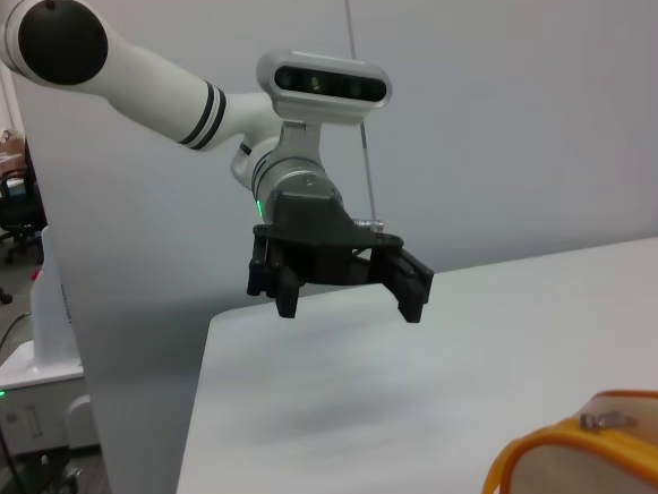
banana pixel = banana not visible
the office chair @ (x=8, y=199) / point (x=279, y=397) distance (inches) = 122.3
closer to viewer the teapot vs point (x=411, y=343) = not found
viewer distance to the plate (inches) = can't see any plate
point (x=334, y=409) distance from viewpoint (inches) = 21.9
